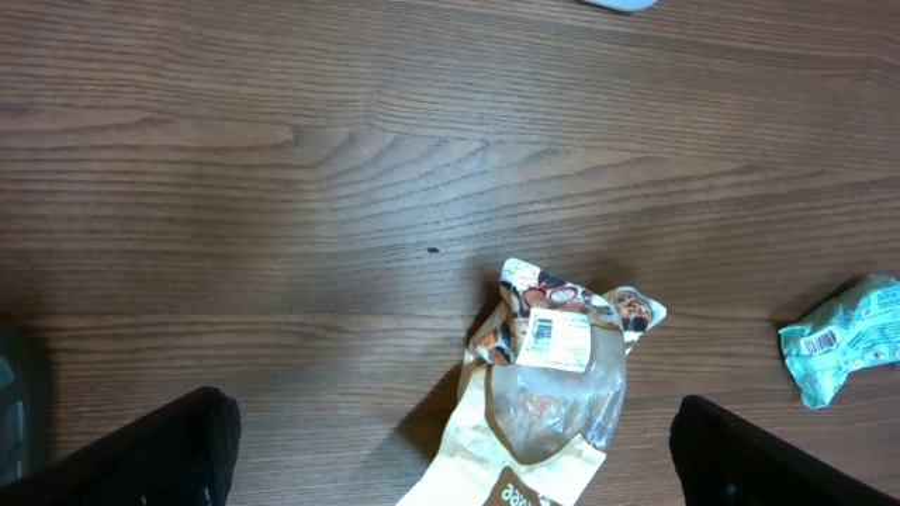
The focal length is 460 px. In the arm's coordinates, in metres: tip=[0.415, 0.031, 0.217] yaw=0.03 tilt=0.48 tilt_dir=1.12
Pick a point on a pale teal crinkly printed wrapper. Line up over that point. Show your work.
Pale teal crinkly printed wrapper: pixel (841, 342)
Spot straight below the gripper: (374, 291)
Error right in the image: about 0.381 m
Error up in the image: about -0.046 m
Image right, in the arm's axes = (cos(yaw), sin(yaw)) = (cos(0.03), sin(0.03)) = (1.000, 0.030)
Image up, in the arm's axes = (-sin(yaw), cos(yaw)) = (-0.030, 1.000)
Move = error right * image right + error up * image up = 0.381 * (1.000, 0.030) + (-0.046) * (-0.030, 1.000) = (0.382, -0.035) m
Target = tip + move = (0.415, 0.031) + (0.382, -0.035) = (0.797, -0.004) m
Length of the move = sqrt(0.382^2 + (-0.035)^2) = 0.384 m
Lined up to begin with (within 0.02 m)? 0.384 >= 0.02, so no
